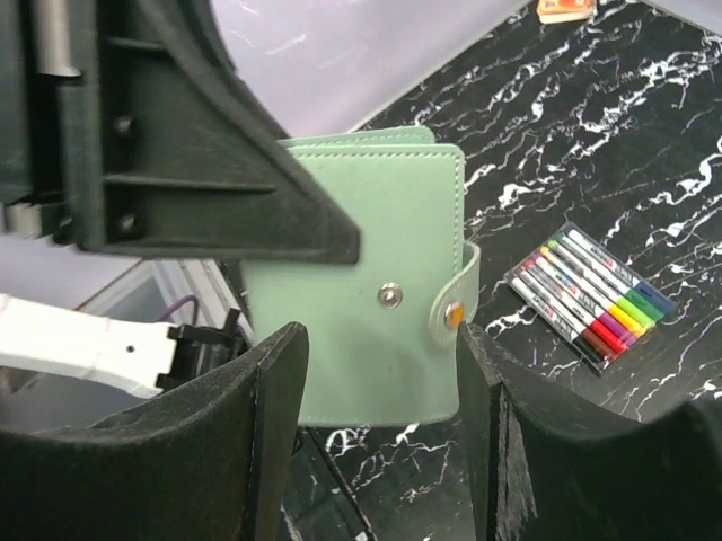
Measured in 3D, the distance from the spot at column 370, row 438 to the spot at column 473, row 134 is 0.418 m.
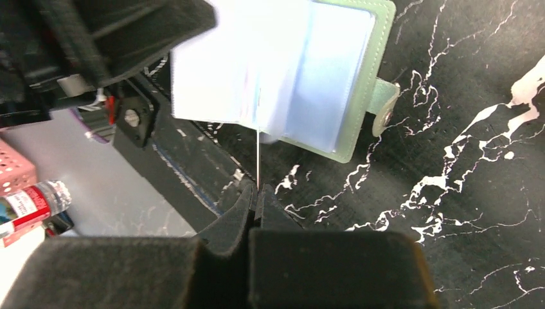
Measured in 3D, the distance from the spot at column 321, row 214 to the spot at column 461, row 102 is 0.128 m.
